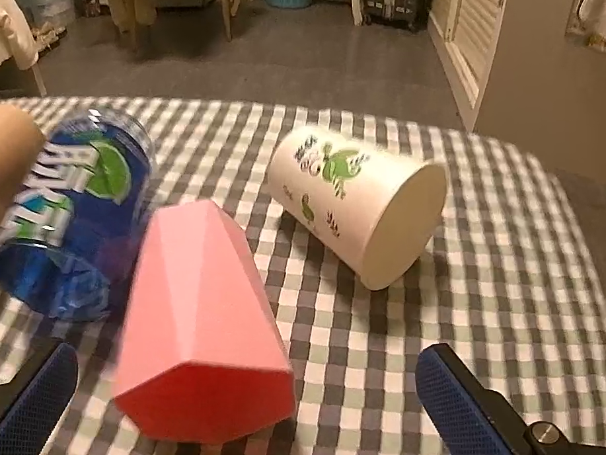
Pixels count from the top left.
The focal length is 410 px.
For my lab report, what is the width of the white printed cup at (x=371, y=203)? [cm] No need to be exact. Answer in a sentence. To grasp the white printed cup at (x=371, y=203), the gripper must open about 6 cm.
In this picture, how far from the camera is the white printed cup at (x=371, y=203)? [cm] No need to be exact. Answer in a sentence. The estimated depth of the white printed cup at (x=371, y=203) from the camera is 17 cm.
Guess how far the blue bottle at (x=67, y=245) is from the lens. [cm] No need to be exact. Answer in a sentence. The blue bottle at (x=67, y=245) is at a depth of 16 cm.
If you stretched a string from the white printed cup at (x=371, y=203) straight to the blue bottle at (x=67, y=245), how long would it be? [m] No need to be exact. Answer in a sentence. The straight-line distance between the white printed cup at (x=371, y=203) and the blue bottle at (x=67, y=245) is 0.13 m.
